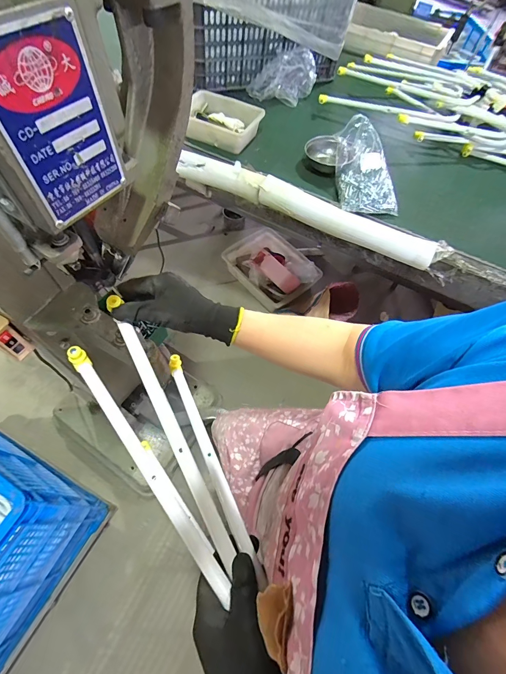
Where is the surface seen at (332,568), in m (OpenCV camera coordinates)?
(0.050, 0.143, 0.206)

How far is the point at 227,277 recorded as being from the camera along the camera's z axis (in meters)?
1.87

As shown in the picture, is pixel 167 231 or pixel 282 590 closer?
pixel 282 590

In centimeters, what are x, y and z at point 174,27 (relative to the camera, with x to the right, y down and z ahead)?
(-5.9, -23.2, 22.7)

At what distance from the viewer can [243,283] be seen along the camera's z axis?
176.4 centimetres

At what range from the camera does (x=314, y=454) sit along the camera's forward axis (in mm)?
283

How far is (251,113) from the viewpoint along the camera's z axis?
0.97 m

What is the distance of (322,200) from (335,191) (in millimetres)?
68

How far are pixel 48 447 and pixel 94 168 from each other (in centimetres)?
137.1

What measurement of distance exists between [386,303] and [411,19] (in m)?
1.51

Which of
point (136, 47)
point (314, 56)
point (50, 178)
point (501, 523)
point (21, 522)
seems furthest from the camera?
point (314, 56)

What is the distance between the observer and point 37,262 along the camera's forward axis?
0.28m

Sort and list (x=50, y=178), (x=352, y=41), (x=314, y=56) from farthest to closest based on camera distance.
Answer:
(x=352, y=41) → (x=314, y=56) → (x=50, y=178)

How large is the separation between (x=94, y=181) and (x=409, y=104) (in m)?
1.41

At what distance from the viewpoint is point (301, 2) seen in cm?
101.1

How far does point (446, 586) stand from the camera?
17.1 centimetres

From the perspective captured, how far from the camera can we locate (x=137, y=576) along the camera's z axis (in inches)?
46.08

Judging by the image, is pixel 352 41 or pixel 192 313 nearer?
pixel 192 313

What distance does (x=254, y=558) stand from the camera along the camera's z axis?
349 mm

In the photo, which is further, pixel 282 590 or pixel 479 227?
pixel 479 227

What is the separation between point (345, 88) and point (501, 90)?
60.1 centimetres

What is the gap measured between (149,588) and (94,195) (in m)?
1.37

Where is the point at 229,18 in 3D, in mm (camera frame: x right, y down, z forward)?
(-75, -997, 946)
